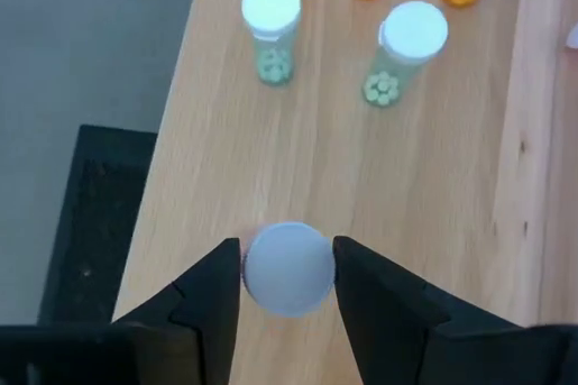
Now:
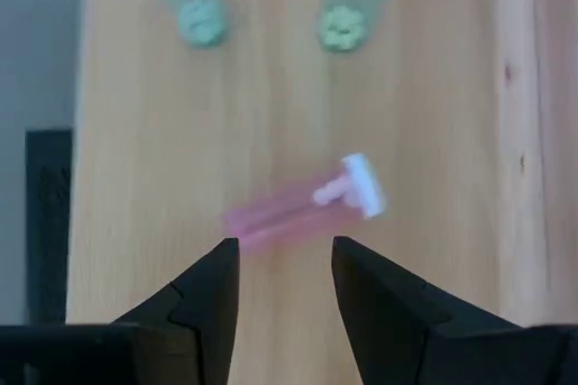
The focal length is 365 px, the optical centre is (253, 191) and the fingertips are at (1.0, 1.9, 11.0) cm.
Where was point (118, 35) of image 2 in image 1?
[208, 65]
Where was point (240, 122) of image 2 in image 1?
[290, 148]
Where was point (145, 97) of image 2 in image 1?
[219, 116]
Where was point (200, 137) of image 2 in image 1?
[256, 154]
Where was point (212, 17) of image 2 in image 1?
[283, 63]
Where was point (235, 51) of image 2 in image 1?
[295, 92]
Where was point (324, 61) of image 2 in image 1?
[365, 111]
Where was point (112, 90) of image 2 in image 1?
[194, 106]
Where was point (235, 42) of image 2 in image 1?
[297, 85]
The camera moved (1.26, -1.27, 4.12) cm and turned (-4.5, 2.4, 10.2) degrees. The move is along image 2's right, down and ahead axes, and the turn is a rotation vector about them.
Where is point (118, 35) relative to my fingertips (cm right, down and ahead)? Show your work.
Match in image 1: (208, 65)
Lens distortion: small
Corrected for the turn = (208, 65) rotated by (4.5, -2.4, -10.2) degrees = (166, 43)
Disparity in x = 166 - 118 = 48 px
Pixels from centre = 166 - 253 = -87 px
Depth = (focal length * move right - pixels from centre * move ahead) / disparity = (365 * 1.26 - (-87) * 4.12) / 48 = (459.9 - (-358.44)) / 48 = 818.34 / 48 = 17.0 cm
Right of the camera = (x - centre x) * depth / focal length = (118 - 253) * 17.0 / 365 = -6.3 cm
Down from the camera = (y - centre y) * depth / focal length = (35 - 191) * 17.0 / 365 = -7.3 cm
From the fingertips = (right, down, depth) - fingertips = (-6.3, -7.3, 17.0) - (1.0, 1.9, 11.0) = (-7.3, -9.2, 6.0) cm
Would closing now pinch that exact spot? no
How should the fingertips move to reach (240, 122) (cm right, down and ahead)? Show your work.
Match in image 1: (290, 148)
Lens distortion: small
Corrected for the turn = (290, 148) rotated by (4.5, -2.4, -10.2) degrees = (264, 114)
Disparity in x = 264 - 240 = 24 px
Pixels from centre = 264 - 253 = 11 px
Depth = (focal length * move right - pixels from centre * move ahead) / disparity = (365 * 1.26 - 11 * 4.12) / 24 = (459.9 - 45.32) / 24 = 414.58 / 24 = 17.3 cm
Right of the camera = (x - centre x) * depth / focal length = (240 - 253) * 17.3 / 365 = -0.6 cm
Down from the camera = (y - centre y) * depth / focal length = (122 - 191) * 17.3 / 365 = -3.3 cm
From the fingertips = (right, down, depth) - fingertips = (-0.6, -3.3, 17.3) - (1.0, 1.9, 11.0) = (-1.6, -5.2, 6.3) cm
Would closing now pinch that exact spot? no
